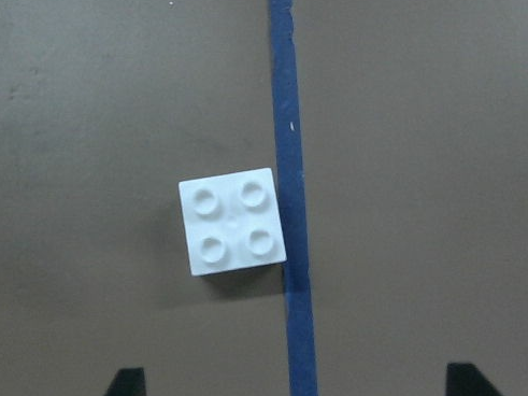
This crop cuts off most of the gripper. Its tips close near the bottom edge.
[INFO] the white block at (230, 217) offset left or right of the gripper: 0.8 in left
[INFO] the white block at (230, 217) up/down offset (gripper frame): 2.0 in up
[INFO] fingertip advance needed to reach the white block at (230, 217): 0.4 in
